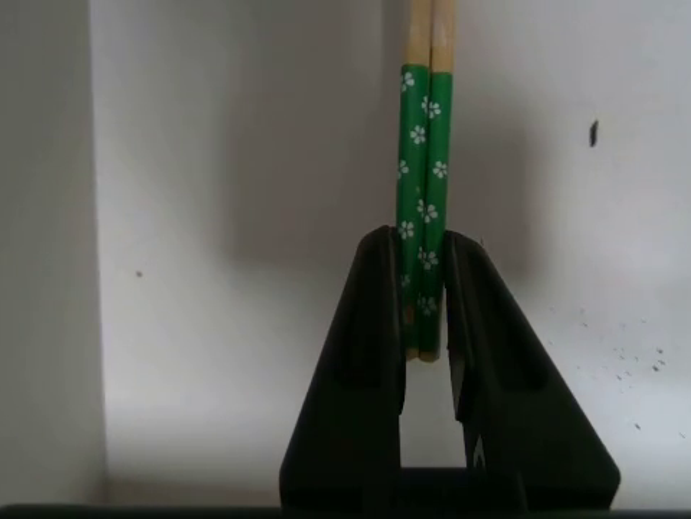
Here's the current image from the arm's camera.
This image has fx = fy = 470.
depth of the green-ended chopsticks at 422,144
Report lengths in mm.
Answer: 116 millimetres.
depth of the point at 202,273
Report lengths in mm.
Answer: 152 millimetres.
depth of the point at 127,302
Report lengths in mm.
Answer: 158 millimetres.
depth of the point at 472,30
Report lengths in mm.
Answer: 125 millimetres.
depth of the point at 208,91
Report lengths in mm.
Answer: 139 millimetres.
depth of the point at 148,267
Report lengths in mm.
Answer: 154 millimetres.
